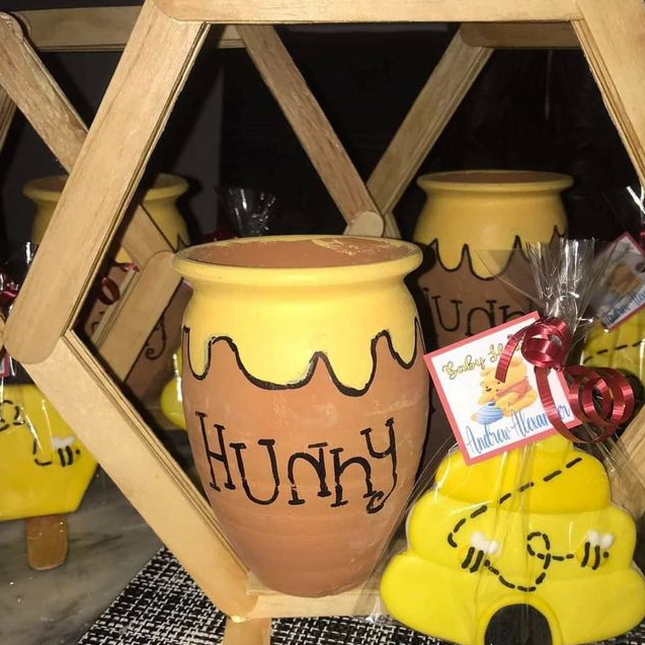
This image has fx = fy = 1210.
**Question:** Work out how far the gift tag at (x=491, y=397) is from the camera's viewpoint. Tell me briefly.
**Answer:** 0.396 m from the camera.

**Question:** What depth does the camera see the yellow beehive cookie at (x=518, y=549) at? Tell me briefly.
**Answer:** Depth: 0.408 m.

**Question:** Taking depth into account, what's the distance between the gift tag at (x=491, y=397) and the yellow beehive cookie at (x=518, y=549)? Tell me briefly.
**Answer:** Looks like 0.053 m.

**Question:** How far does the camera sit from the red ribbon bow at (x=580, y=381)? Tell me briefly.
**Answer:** Roughly 0.396 m.

